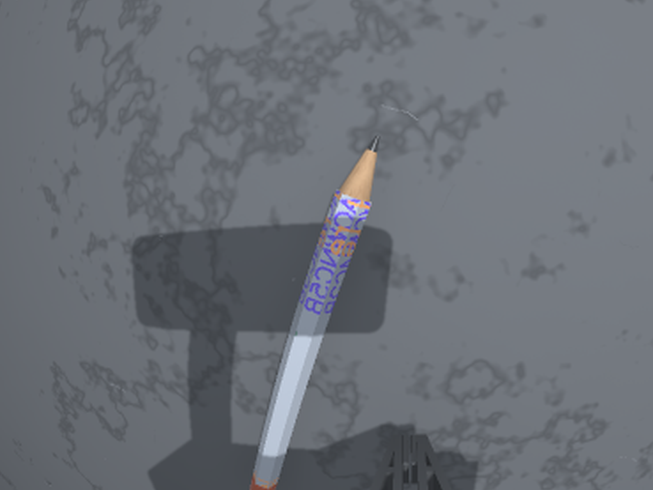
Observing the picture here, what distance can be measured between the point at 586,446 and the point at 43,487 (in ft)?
1.114

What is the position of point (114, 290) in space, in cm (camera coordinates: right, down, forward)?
(-8.3, 1.4, 13.9)

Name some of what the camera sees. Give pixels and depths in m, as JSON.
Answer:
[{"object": "pencil", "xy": [312, 321], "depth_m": 0.112}]

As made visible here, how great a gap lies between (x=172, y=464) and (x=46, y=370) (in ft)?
0.271

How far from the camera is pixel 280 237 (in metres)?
0.119

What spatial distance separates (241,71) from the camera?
112 mm

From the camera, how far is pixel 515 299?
0.348 ft

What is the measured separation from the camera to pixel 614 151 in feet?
0.297

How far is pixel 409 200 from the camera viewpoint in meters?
0.108

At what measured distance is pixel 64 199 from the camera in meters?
0.137

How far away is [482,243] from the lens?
0.106 m

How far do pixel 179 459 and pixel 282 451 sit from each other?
0.060 m

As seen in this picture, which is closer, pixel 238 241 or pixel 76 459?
pixel 238 241

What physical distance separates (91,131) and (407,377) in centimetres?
14.4

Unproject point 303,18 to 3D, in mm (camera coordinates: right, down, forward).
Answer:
(-10, -67, 105)

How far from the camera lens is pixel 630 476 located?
106 mm
